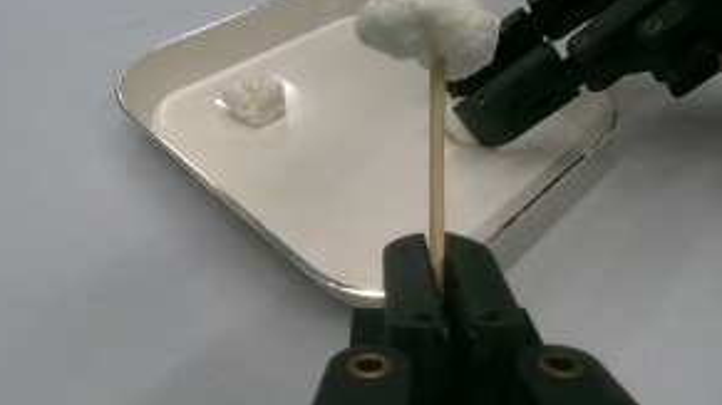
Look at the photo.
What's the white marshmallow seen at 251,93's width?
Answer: about 2.2 cm
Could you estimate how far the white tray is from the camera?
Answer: about 19.4 cm
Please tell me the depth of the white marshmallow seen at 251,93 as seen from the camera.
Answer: about 20.4 cm
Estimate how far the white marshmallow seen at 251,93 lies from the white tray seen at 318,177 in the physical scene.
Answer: about 4.3 cm
